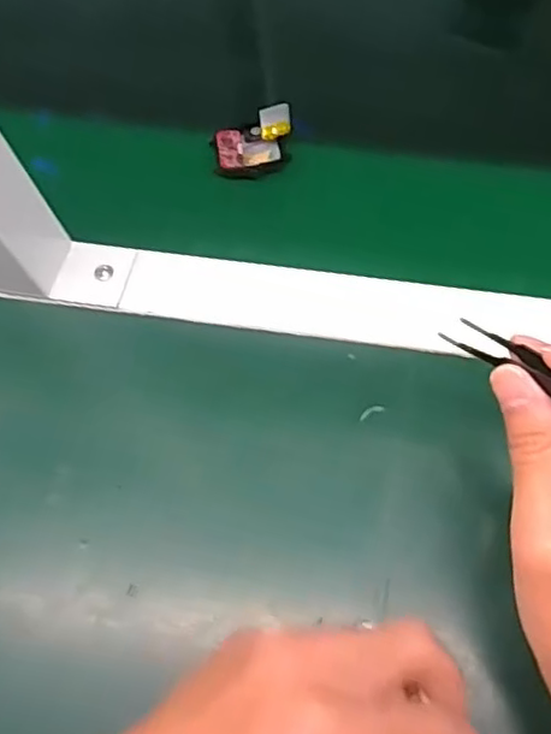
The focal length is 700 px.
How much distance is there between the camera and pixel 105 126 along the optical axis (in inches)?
20.91

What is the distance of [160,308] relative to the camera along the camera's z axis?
40.3 cm

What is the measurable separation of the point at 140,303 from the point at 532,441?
0.238 m

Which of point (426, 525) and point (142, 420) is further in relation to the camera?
point (142, 420)

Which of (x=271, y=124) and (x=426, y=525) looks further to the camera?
(x=271, y=124)

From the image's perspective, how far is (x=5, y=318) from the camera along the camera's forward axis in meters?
0.424

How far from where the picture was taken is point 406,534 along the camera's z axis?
1.134 ft

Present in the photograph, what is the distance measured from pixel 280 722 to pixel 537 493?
4.30 inches

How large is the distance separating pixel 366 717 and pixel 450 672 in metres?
0.047

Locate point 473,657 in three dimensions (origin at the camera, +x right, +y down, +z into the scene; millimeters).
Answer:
(89, 126, 320)

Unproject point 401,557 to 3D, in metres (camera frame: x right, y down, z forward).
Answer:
(0.062, 0.089, 0.344)

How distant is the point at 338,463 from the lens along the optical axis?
0.367 m

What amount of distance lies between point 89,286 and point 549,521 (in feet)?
0.926

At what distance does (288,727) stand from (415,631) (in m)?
0.060

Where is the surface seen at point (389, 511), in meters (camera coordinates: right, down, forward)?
(0.058, 0.070, 0.352)

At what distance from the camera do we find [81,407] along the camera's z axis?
42.5 centimetres

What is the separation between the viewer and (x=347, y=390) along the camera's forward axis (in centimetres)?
37.2

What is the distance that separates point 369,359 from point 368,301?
0.035 metres

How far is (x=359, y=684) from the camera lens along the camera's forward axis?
0.793 ft

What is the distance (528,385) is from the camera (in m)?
0.251
